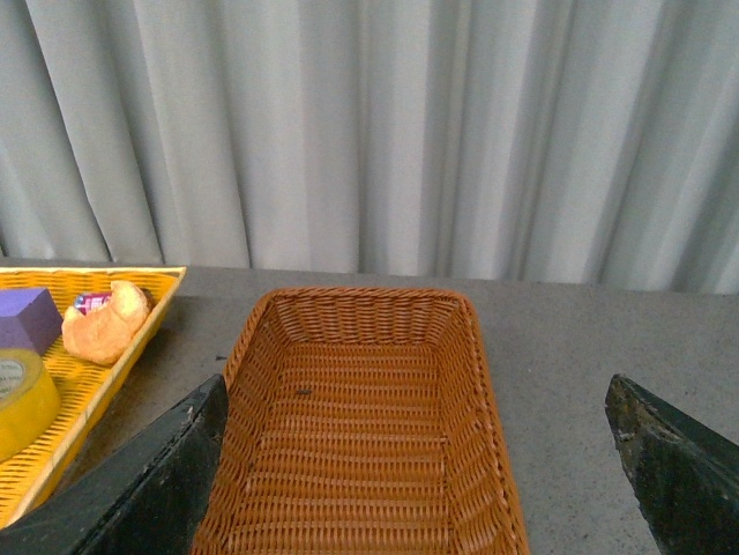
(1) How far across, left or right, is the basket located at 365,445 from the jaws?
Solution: 1.3 centimeters left
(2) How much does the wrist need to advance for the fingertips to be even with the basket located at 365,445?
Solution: 21.1 centimeters
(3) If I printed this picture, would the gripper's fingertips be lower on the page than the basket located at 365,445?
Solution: no
